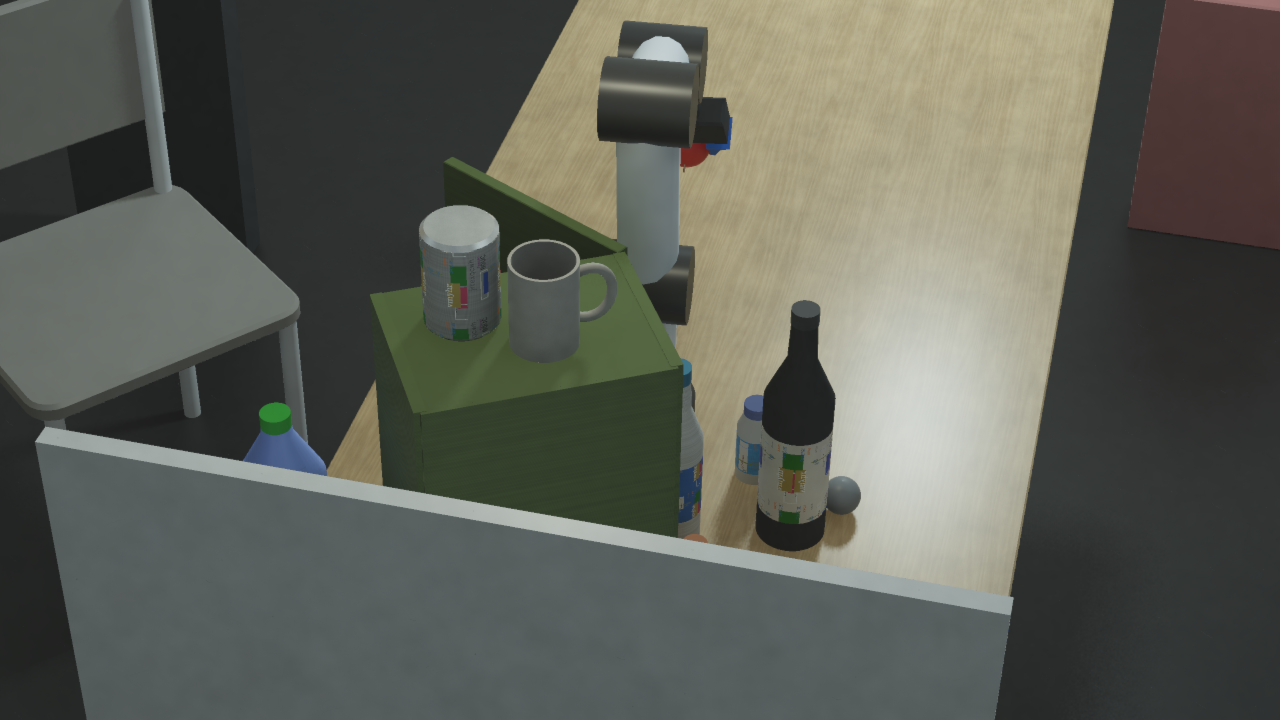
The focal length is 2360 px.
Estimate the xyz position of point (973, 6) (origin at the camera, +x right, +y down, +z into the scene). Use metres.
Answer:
(0.496, -0.525, 3.513)

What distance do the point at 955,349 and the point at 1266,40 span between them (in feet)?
5.34

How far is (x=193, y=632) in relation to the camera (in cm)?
201.4

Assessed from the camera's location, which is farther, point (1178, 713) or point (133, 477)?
point (1178, 713)

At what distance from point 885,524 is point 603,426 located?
1.673ft

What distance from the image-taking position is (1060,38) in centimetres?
344.3

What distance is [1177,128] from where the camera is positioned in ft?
14.27

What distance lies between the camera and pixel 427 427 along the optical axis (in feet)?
7.06

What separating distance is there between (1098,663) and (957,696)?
1817mm

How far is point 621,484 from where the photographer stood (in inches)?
89.27

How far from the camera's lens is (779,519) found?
2545mm

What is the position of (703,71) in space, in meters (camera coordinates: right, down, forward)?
(0.073, -0.332, 2.721)

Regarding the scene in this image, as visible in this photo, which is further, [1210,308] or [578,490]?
[1210,308]

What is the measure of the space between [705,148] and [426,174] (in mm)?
1748

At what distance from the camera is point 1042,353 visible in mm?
2853

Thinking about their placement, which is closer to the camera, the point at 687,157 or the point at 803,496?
the point at 803,496

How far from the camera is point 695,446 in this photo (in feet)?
8.16
